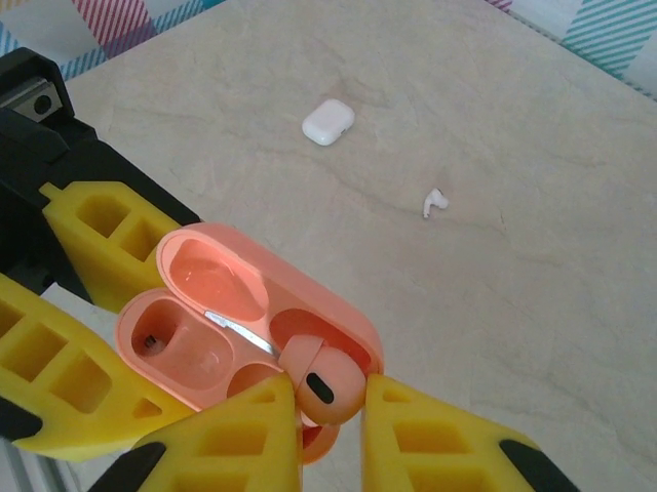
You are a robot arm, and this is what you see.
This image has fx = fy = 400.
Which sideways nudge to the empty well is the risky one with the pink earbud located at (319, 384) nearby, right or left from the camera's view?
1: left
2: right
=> 2
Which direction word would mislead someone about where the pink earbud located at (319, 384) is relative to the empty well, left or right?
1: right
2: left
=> 2
